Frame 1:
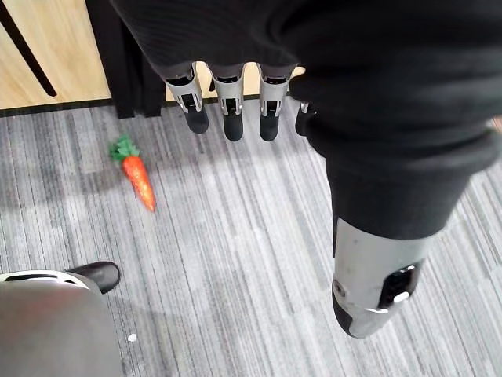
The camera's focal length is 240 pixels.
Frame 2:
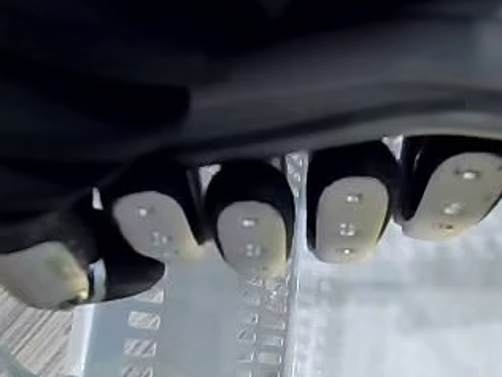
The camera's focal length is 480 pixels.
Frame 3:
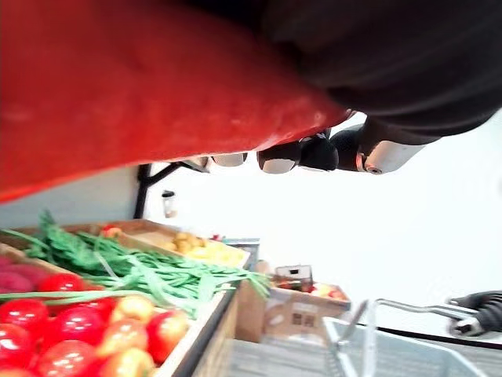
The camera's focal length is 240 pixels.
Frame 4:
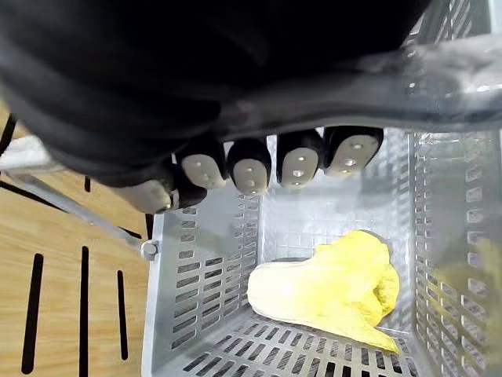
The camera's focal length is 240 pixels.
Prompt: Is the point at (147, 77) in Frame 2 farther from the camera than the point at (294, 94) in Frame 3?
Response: No

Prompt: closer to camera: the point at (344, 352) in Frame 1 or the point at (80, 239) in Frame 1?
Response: The point at (80, 239) in Frame 1

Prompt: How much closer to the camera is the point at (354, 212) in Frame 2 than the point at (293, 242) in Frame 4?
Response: 26.6 cm

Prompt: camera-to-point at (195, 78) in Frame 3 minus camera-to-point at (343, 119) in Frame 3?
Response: -4.4 cm

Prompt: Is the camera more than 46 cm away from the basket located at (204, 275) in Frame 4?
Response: No

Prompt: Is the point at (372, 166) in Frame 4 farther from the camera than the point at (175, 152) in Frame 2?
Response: Yes

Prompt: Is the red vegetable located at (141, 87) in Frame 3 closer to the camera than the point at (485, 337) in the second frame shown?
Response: Yes

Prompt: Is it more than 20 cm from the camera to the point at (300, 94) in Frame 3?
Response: No

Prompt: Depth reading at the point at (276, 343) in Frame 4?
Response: 26.3 cm

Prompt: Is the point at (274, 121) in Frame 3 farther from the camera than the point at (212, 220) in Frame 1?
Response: No

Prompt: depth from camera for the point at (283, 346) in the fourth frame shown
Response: 25.7 cm

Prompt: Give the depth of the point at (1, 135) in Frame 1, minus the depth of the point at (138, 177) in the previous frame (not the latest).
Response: -46.3 cm

